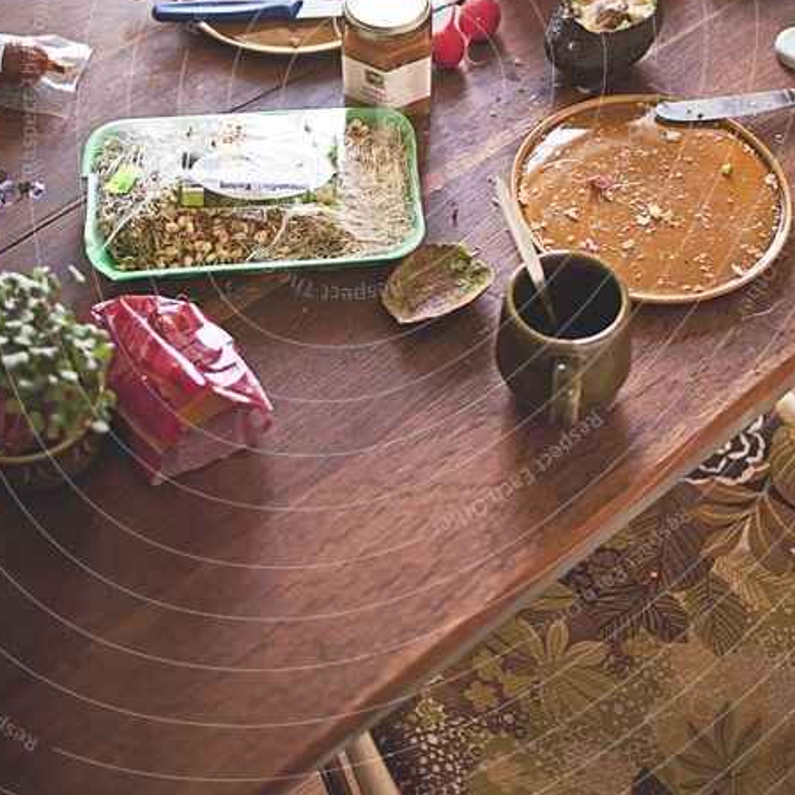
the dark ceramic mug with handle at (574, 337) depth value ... 124 centimeters
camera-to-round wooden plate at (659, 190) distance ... 135 centimeters
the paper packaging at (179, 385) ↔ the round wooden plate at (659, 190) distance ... 33 centimeters
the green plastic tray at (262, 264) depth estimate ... 130 centimeters
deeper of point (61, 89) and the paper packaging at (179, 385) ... point (61, 89)
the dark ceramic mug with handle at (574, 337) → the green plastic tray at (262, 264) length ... 19 centimeters
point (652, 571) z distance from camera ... 140 centimeters
